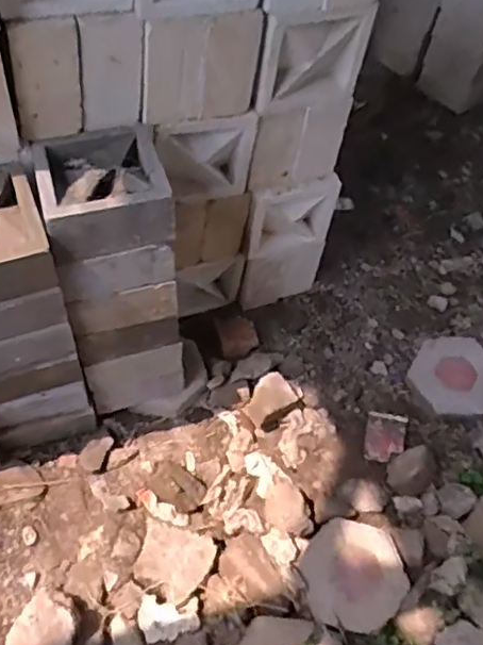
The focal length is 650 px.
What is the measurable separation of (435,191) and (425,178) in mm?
62

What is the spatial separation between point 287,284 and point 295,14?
73.8cm

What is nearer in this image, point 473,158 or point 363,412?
point 363,412

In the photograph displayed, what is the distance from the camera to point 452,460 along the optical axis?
1550mm

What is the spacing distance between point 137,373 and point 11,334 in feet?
1.120

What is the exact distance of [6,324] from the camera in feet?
3.490

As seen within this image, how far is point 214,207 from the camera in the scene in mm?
1373

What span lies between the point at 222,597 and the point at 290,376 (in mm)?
539

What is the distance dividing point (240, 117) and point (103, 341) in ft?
1.637

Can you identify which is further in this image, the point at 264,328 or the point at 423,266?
the point at 423,266

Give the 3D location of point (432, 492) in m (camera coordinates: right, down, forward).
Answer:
(0.417, 0.370, 1.455)

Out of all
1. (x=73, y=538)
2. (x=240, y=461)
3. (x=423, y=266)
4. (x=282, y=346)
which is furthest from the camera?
(x=423, y=266)

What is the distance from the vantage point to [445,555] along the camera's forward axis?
1376mm

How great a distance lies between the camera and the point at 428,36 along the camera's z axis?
2.331 meters

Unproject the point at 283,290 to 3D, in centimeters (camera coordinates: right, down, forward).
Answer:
(10.9, -8.6, 170.7)

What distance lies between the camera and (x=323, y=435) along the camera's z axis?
1512 millimetres

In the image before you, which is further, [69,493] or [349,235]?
[349,235]

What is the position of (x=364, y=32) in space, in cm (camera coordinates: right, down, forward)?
(22.5, -53.2, 118.2)

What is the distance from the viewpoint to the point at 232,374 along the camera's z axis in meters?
1.552

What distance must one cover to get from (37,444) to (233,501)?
43.8 cm

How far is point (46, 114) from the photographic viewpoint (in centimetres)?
105.1

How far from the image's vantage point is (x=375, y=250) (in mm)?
1921

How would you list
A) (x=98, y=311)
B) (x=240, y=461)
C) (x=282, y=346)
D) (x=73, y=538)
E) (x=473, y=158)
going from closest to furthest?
(x=98, y=311) → (x=73, y=538) → (x=240, y=461) → (x=282, y=346) → (x=473, y=158)
